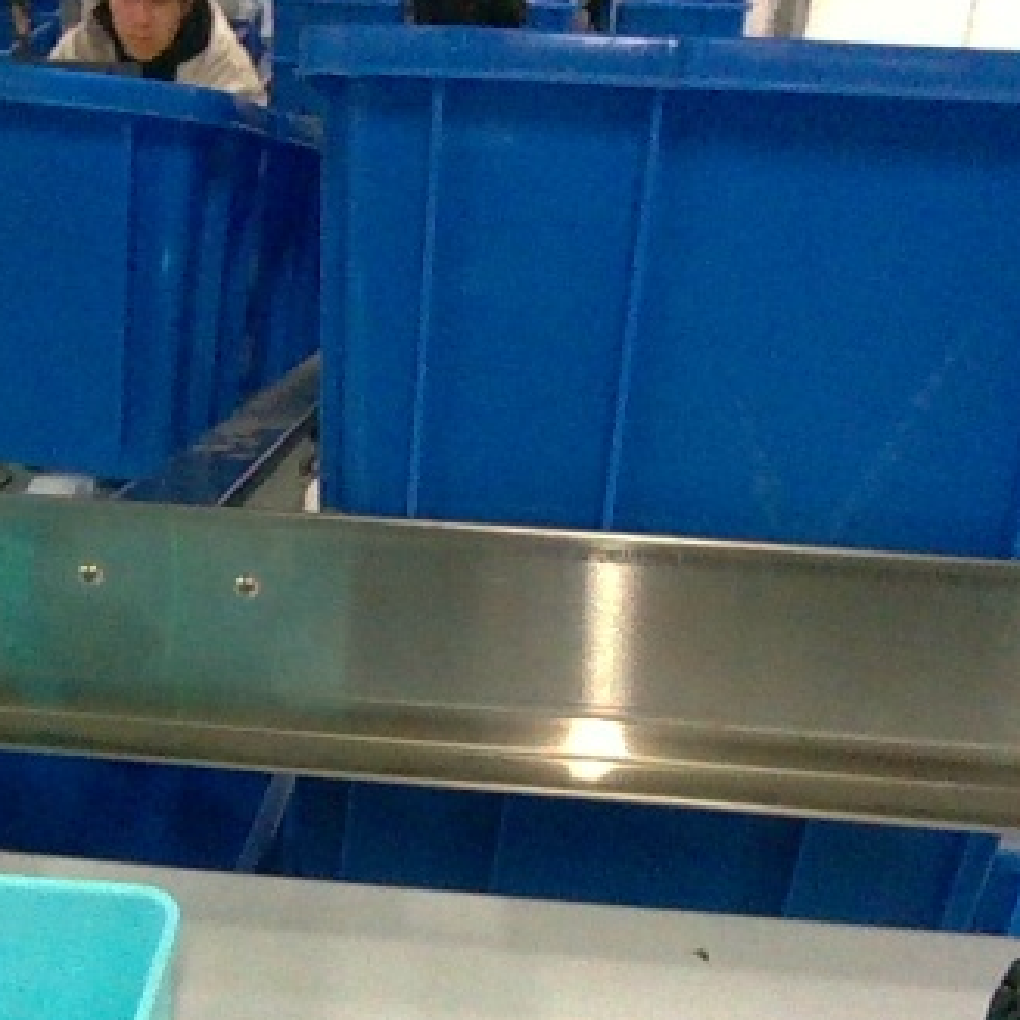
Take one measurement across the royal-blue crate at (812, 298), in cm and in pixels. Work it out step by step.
Real size ≈ 15.1 cm
Edge pixels: (800, 544), (825, 44)
Apparent size = √((825 - 800)² + (544 - 44)²) = 501 px
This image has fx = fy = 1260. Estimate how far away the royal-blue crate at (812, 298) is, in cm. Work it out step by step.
Distance = focal length · real size / apparent size = 1260 · 15.1 / 501 = 38.0 cm
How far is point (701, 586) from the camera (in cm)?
41.5
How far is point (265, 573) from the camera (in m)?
0.432
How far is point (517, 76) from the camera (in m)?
0.366
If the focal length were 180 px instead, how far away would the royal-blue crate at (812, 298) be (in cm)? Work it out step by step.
Distance = focal length · real size / apparent size = 180 · 15.1 / 501 = 5.4 cm
